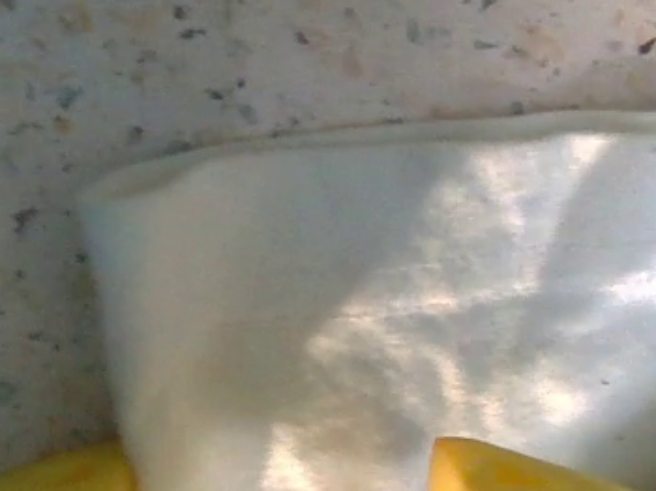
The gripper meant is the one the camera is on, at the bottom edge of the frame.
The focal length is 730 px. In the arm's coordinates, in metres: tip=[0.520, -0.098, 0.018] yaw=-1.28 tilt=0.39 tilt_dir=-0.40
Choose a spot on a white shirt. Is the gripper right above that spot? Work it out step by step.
White shirt: pixel (486, 304)
Spot straight below the gripper: (281, 462)
Offset right in the picture ≈ 0.028 m
Offset up in the picture ≈ 0.020 m
Picture right, in the arm's axes = (cos(yaw), sin(yaw)) = (cos(-1.28), sin(-1.28)) = (0.287, -0.958)
Picture up, in the arm's axes = (-sin(yaw), cos(yaw)) = (0.958, 0.287)
Move = offset right × picture right + offset up × picture up = 0.028 × (0.287, -0.958) + 0.020 × (0.958, 0.287) = (0.027, -0.021) m
Target = tip + move = (0.520, -0.098) + (0.027, -0.021) = (0.547, -0.119) m
Distance to move = √(0.027² + (-0.021)²) = 0.034 m
Lined up (within 0.02 m)? 0.034 ≥ 0.02, so no
